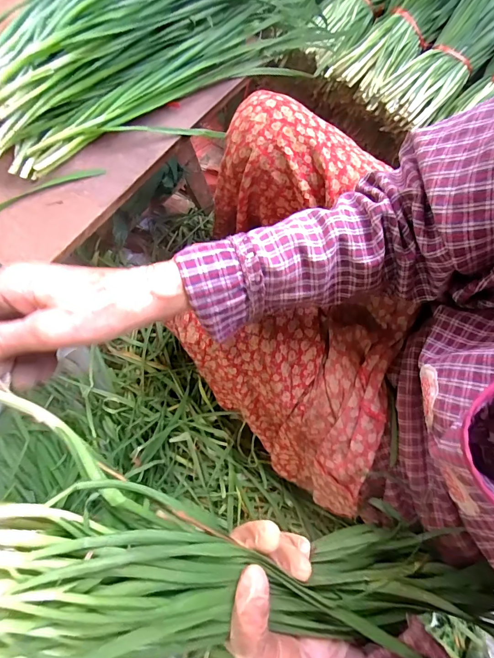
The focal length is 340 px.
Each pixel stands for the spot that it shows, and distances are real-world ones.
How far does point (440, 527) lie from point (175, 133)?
505mm

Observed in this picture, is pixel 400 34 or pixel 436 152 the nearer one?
pixel 436 152

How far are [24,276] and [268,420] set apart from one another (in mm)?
329

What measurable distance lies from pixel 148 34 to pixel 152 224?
0.42 m

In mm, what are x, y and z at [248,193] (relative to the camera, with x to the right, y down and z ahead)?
(6, -159, 386)

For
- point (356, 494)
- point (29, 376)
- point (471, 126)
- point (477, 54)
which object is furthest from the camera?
point (477, 54)

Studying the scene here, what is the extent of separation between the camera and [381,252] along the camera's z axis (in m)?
0.26

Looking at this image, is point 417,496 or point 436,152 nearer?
point 436,152

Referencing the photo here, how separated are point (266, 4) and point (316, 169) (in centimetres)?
32.5

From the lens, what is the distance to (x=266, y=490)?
0.52m

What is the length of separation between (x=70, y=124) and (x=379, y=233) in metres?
0.38

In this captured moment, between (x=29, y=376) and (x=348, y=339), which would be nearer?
(x=29, y=376)

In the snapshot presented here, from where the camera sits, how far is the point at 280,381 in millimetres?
372

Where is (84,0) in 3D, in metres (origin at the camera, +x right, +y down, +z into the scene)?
(-0.176, -0.368, 0.373)

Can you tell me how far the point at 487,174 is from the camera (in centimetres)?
17.2

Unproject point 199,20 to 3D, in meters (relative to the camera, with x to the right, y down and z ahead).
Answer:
(-0.056, -0.396, 0.412)

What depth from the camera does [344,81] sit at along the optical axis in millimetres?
510

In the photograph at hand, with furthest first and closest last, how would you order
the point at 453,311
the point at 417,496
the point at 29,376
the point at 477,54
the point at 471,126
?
the point at 477,54, the point at 417,496, the point at 453,311, the point at 29,376, the point at 471,126

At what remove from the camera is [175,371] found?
1.908 ft

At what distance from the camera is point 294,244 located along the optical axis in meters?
0.25

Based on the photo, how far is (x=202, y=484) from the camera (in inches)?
22.16

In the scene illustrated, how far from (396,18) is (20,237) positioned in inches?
24.79

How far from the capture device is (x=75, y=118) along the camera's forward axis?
409mm
